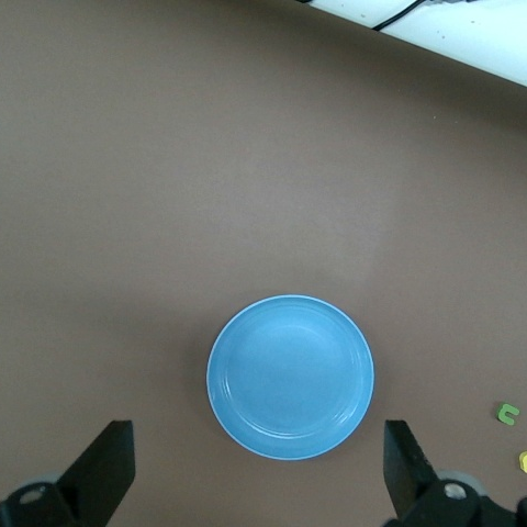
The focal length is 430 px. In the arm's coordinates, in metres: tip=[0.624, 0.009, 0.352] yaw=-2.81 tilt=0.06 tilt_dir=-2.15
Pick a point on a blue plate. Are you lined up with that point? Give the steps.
Blue plate: at (291, 365)
Spot straight below the gripper: (264, 307)
Gap right in the image ~ 0.032 m
Gap up in the image ~ -0.074 m
Image right, in the arm's axes = (cos(yaw), sin(yaw)) = (cos(-2.81), sin(-2.81)) = (-0.946, -0.326)
Image up, in the arm's axes = (-sin(yaw), cos(yaw)) = (0.326, -0.946)
Move = gap right * image right + gap up * image up = 0.032 * (-0.946, -0.326) + (-0.074) * (0.326, -0.946) = (-0.054, 0.060) m
New position = tip + move = (0.624, 0.009) + (-0.054, 0.060) = (0.570, 0.069) m
Length of the move = sqrt((-0.054)**2 + 0.060**2) = 0.081 m
Lined up (within 0.02 m)? 0.081 >= 0.02, so no
